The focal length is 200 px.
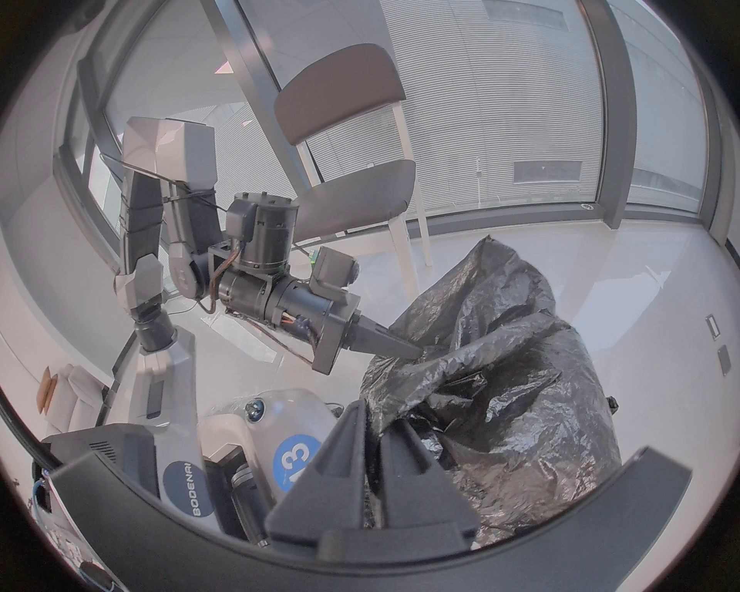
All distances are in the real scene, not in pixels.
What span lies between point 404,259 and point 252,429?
1.379ft

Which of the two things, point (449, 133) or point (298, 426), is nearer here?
point (298, 426)

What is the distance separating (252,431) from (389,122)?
1.051 m

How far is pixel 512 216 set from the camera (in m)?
0.788

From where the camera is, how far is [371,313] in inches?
28.63

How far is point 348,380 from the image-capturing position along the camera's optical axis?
0.576 meters

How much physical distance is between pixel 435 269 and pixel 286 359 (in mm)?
680

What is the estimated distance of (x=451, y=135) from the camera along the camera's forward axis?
66.1 cm

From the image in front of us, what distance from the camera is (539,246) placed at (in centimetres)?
67.3

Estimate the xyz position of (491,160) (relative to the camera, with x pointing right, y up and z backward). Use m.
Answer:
(0.538, 0.593, -0.688)

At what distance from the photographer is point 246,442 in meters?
0.281

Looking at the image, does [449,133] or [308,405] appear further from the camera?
[449,133]

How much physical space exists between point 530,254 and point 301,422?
0.930 m

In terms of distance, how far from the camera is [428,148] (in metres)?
0.724

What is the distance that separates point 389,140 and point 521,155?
585 mm

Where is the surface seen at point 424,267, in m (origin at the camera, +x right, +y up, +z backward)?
(0.235, 0.119, -0.815)

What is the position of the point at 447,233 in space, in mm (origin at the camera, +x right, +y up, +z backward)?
(393, 309, -932)

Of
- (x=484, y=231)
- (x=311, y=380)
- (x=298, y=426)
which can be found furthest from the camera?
(x=484, y=231)

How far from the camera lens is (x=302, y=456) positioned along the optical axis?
24.7 cm

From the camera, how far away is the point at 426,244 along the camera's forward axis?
0.749m

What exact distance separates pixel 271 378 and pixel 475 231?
1.082 m

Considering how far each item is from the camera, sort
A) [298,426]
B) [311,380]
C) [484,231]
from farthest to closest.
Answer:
[484,231]
[311,380]
[298,426]
